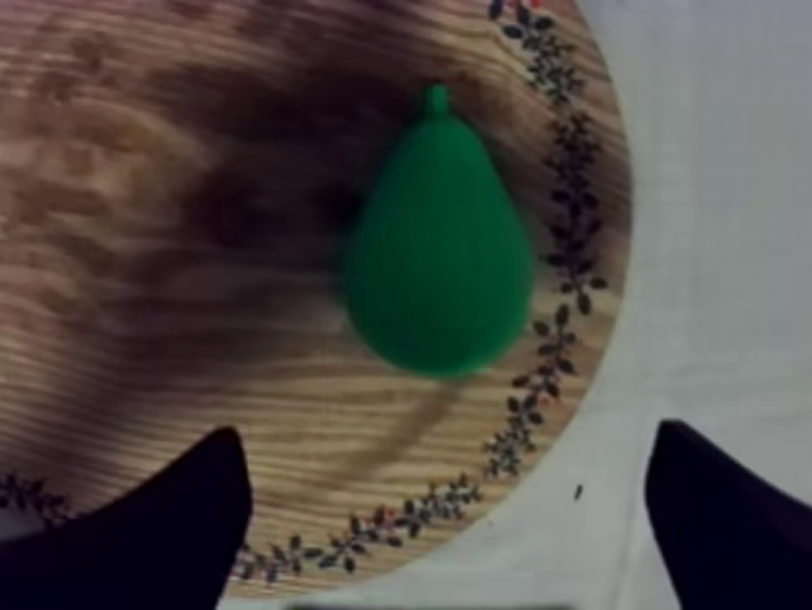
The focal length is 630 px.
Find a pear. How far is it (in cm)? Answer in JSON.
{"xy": [435, 260], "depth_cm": 17.9}
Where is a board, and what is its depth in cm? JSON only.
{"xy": [138, 211], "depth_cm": 19.6}
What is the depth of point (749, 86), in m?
0.237
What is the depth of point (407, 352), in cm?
19.0
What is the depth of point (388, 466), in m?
0.245
